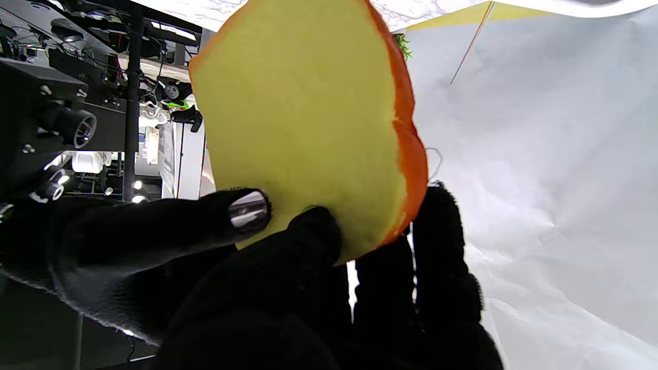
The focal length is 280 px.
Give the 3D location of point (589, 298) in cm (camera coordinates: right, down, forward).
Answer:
(49.2, 18.8, 51.0)

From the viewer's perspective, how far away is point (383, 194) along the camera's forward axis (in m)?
0.092

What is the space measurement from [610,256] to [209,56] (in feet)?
2.348

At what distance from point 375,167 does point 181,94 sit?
1.519 metres

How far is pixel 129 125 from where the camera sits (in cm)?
104.9

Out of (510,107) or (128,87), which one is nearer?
(510,107)

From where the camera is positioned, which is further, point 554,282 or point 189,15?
point 189,15

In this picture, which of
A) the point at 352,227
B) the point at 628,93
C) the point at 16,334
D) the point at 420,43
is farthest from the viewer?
the point at 16,334

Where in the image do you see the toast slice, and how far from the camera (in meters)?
(303,117), 0.105 meters

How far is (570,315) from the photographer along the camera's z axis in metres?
0.521

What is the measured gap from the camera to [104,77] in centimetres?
96.9

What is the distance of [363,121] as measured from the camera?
92mm

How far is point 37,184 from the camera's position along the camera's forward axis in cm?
13.7

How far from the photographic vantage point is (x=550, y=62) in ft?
1.869

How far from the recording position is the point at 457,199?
2.291ft

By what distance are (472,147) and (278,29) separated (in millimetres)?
672

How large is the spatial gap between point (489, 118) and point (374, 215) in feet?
2.243

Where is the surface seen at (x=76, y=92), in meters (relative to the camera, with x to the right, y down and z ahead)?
(-0.121, -0.051, 0.136)
